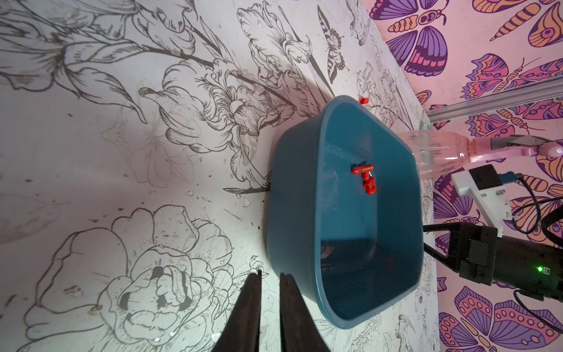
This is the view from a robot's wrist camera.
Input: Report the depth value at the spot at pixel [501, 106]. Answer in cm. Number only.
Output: 58.1
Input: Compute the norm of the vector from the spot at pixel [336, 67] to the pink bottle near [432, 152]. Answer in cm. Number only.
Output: 20.5
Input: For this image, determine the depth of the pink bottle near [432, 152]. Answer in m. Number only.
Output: 0.320
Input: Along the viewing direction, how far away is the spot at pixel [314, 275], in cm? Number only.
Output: 12.0
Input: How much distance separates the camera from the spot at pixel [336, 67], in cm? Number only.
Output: 28.7
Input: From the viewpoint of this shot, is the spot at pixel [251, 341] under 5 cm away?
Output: No.
